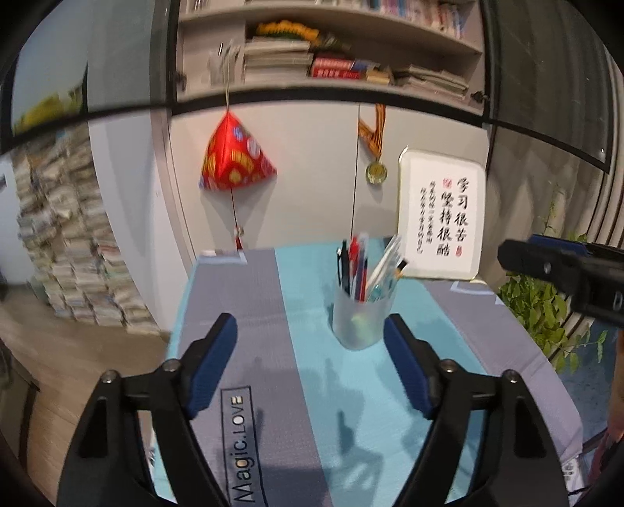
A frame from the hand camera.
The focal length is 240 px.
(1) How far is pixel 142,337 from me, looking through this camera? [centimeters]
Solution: approximately 85 cm
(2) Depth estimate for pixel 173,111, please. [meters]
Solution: approximately 0.48 m
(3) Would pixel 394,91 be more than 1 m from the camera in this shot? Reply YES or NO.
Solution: NO
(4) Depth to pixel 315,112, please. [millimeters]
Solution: approximately 548 mm
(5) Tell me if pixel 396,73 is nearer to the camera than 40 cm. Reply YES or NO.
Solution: NO
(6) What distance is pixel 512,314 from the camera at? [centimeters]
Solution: approximately 33 cm
